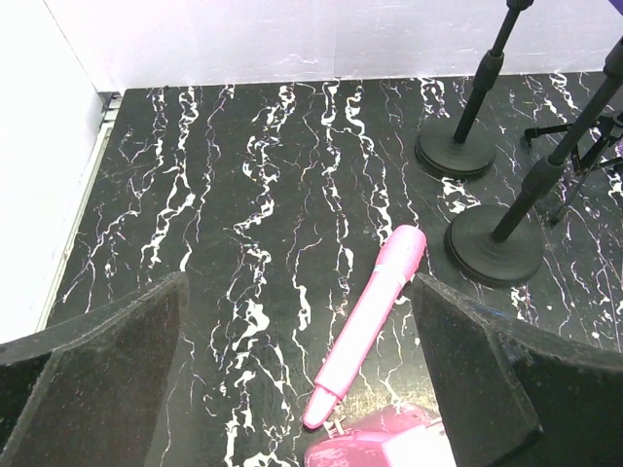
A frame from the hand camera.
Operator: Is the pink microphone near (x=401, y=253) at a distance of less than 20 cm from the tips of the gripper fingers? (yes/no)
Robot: No.
